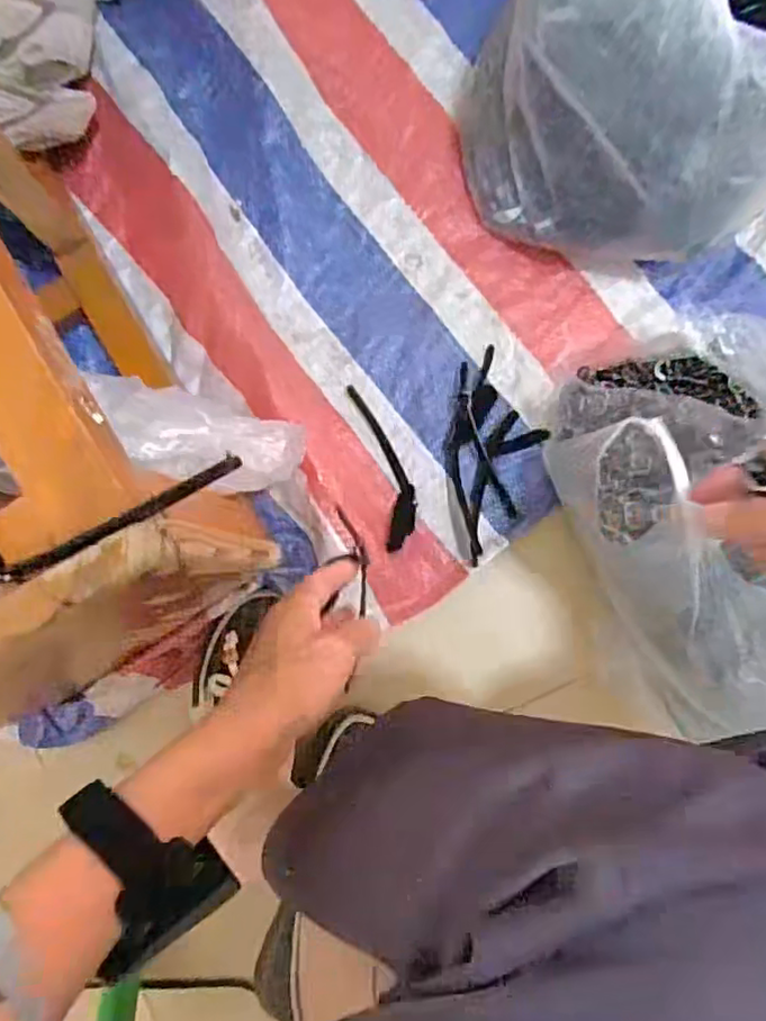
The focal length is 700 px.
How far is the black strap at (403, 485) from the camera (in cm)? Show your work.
Endpoints: (353, 385), (396, 553)
Physical size ≈ 14.3 cm
Size in the image = √((396 − 353)² + (553 − 385)²) = 173 px
Depth = focal length × physical size ÷ size in the image = 700 × 14.3 ÷ 173 = 57.9 cm
